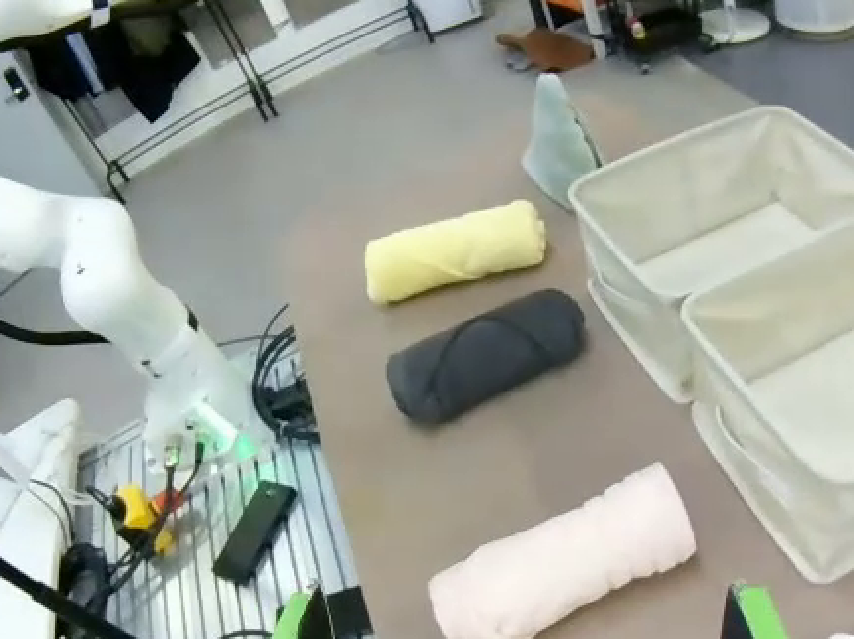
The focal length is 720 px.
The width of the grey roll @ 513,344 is 8.1 cm.
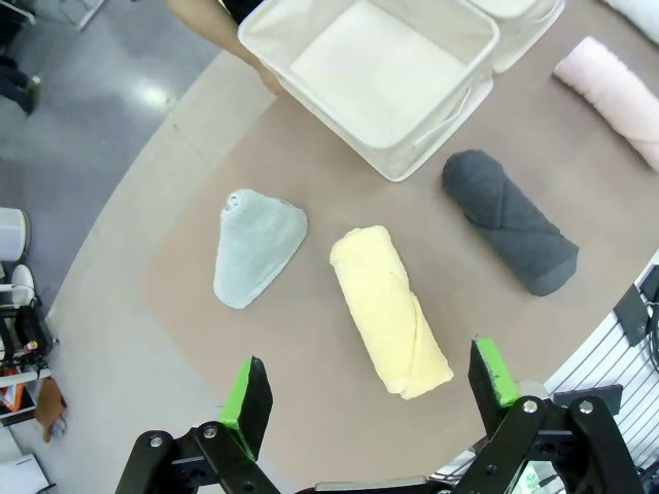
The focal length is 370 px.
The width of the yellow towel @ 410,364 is 8.2 cm.
